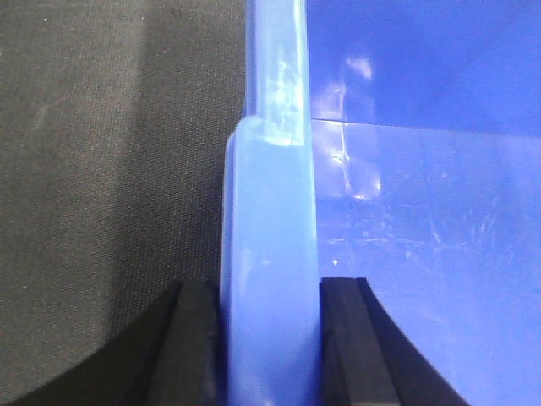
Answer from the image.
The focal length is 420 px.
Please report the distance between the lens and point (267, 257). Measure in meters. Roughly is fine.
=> Around 0.09 m.
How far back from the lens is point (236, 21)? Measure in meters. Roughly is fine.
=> Point (236, 21) sits about 0.34 m away.
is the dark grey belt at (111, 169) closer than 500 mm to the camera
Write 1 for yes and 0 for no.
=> 1
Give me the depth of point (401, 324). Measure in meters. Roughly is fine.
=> Estimated at 0.27 m.
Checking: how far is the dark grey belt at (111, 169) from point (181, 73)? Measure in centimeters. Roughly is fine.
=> I get 9 cm.
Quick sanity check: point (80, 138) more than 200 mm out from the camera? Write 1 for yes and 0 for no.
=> 1
